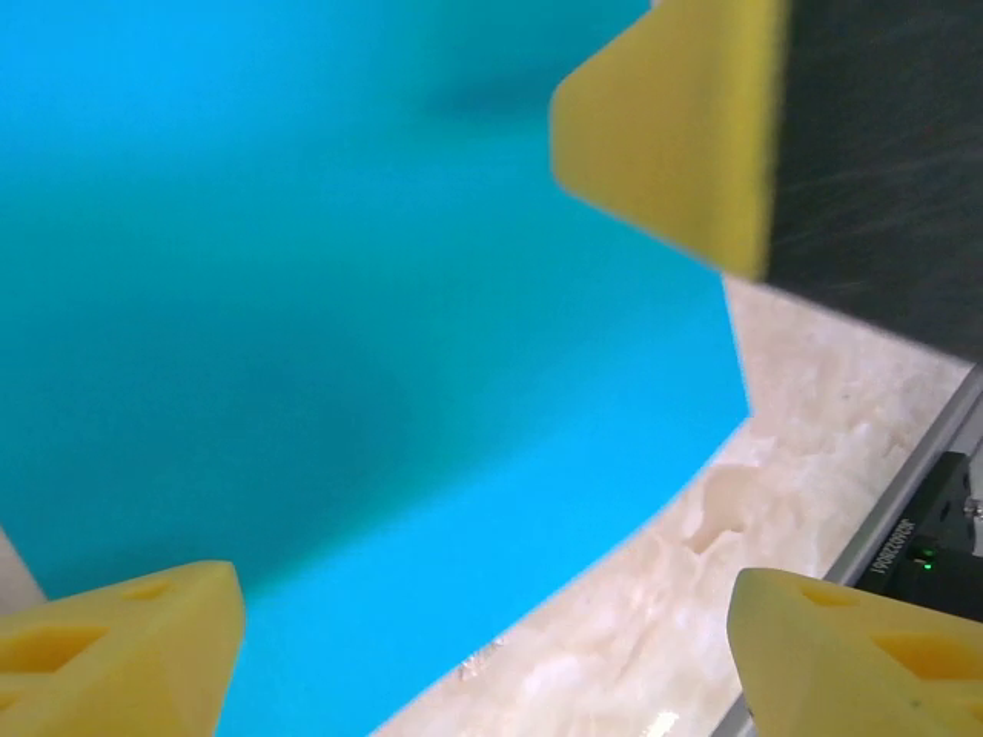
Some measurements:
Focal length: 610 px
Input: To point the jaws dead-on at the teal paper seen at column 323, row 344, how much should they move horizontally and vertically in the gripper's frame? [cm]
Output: 3.2 centimeters to the left, then 2.5 centimeters up
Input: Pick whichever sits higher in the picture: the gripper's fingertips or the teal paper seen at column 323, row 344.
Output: the teal paper seen at column 323, row 344
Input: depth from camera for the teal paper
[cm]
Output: approx. 11.8 centimeters
